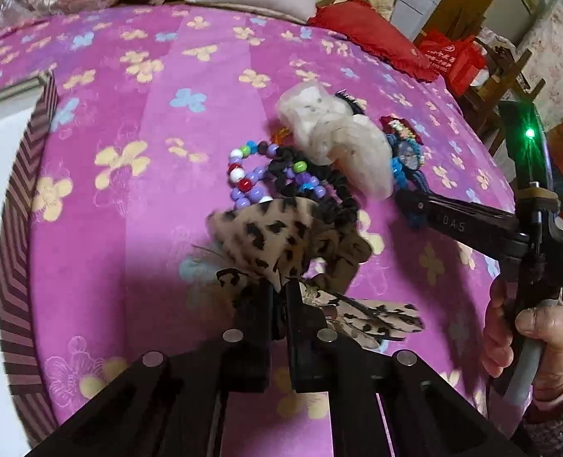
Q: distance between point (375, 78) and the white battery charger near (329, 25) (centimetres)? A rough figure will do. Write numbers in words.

Can't see any white battery charger.

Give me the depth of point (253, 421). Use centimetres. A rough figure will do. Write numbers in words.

Eleven centimetres.

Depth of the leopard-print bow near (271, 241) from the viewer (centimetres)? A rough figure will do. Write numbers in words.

Eleven centimetres.

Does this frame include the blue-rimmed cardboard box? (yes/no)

No.

